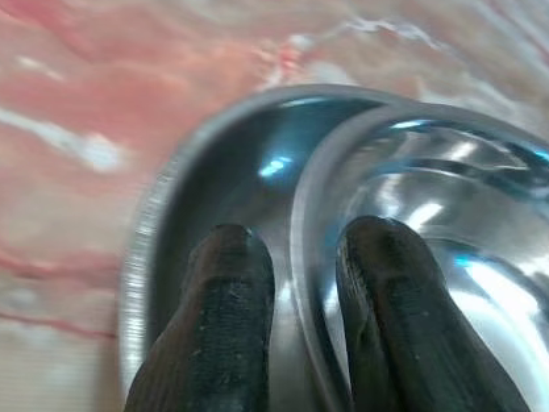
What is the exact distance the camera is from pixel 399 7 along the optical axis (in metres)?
0.35

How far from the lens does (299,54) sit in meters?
0.26

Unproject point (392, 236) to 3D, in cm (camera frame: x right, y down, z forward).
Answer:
(2.0, 0.5, 9.0)

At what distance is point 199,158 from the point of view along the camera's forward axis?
15.5cm

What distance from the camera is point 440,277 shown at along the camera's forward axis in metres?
0.08

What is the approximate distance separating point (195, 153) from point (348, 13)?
19.5 centimetres

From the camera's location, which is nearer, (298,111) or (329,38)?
(298,111)

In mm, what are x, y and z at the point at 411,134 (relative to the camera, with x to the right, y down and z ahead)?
(43, -22, 166)

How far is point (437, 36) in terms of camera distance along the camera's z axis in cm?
34.0

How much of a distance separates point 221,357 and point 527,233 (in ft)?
0.53

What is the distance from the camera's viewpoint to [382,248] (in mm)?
86

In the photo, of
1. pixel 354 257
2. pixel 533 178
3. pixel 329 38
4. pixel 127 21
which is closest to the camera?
pixel 354 257

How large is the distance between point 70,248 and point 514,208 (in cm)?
14.8

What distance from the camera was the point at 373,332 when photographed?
6.9 cm

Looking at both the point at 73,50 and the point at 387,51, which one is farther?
the point at 387,51

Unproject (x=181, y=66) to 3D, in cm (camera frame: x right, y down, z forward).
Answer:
(-3.9, -5.8, 22.1)

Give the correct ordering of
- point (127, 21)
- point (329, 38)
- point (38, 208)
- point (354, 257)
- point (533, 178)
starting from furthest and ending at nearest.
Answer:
point (329, 38) → point (127, 21) → point (533, 178) → point (38, 208) → point (354, 257)

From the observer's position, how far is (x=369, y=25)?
12.25 inches

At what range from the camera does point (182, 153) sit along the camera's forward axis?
153 millimetres

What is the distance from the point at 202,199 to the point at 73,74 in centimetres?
7.9

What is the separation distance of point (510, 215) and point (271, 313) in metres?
0.14

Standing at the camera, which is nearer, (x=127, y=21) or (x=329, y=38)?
(x=127, y=21)

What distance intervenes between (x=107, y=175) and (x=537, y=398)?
0.16 meters
